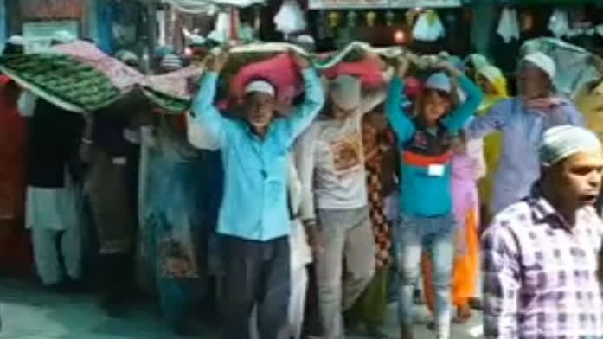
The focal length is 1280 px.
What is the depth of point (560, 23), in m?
14.266
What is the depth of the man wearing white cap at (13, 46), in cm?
1159.0
